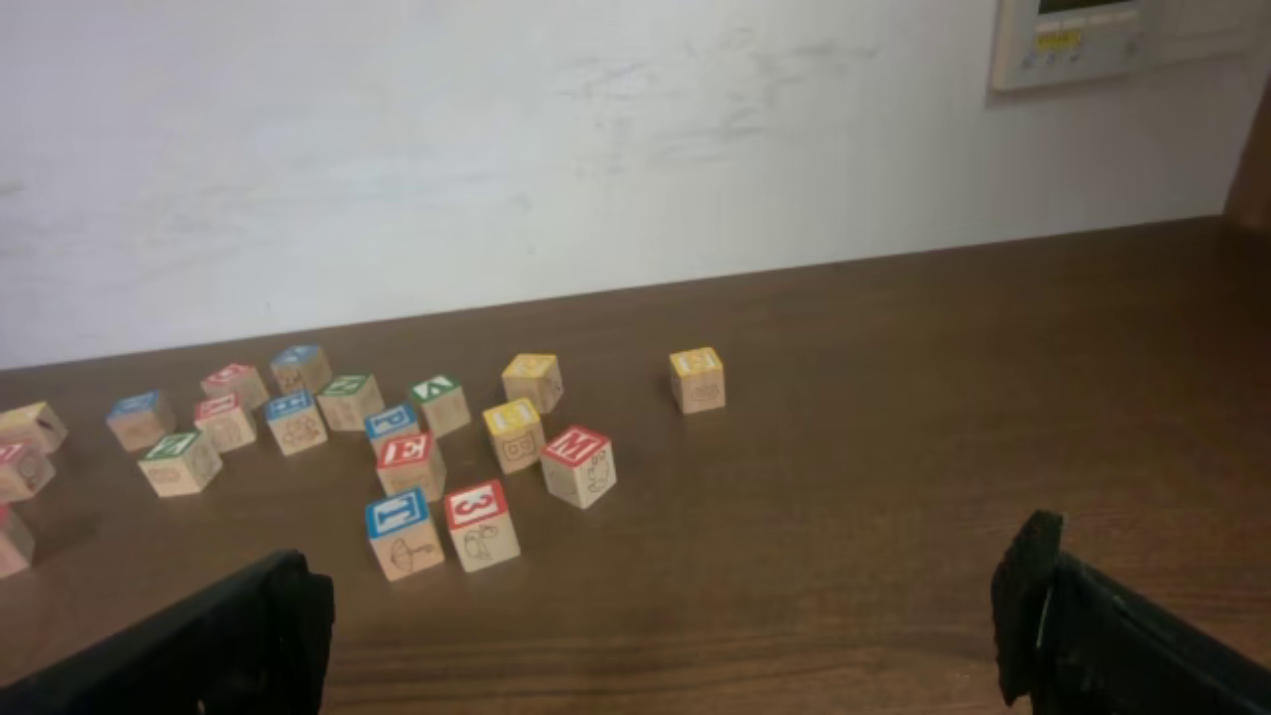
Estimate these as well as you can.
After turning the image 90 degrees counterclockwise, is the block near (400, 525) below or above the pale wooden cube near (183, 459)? above
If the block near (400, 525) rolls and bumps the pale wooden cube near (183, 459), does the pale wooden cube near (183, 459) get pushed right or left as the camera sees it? left
